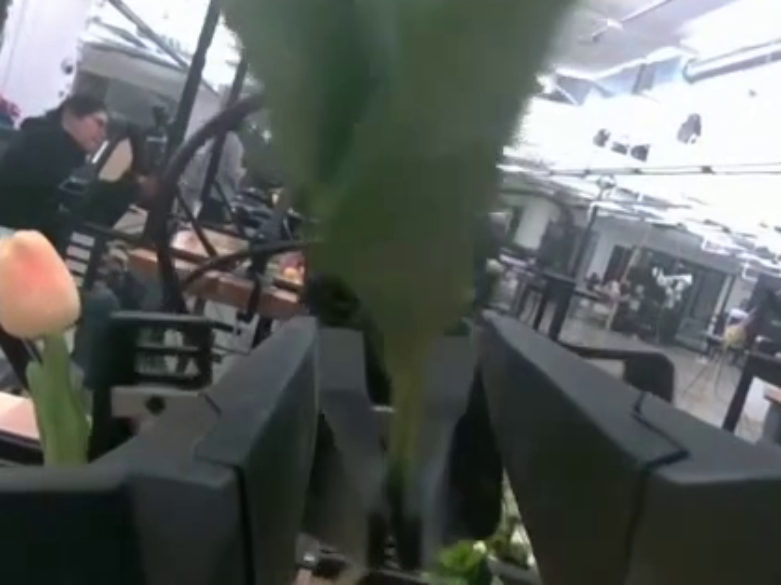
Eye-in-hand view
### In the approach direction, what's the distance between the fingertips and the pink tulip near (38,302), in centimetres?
It's 12.8 cm.

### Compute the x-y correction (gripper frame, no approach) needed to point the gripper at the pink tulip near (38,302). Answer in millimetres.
The sideways and vertical offset from the gripper's axis to the pink tulip near (38,302) is 140 mm to the left and 53 mm down.

